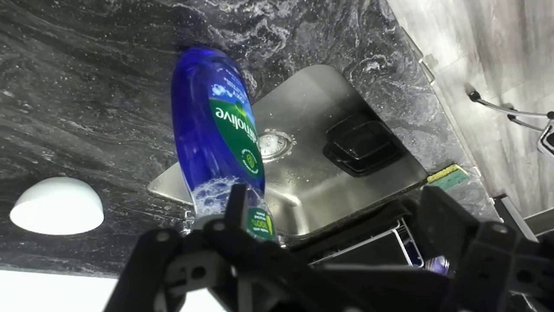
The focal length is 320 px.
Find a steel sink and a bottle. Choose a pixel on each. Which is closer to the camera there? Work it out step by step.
Steel sink: at (311, 184), depth ≈ 94.5 cm
Bottle: at (212, 125), depth ≈ 27.4 cm
Comparison: 27.4 < 94.5
Closer: bottle
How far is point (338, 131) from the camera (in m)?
0.73
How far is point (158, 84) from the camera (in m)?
0.38
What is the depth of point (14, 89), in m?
0.35
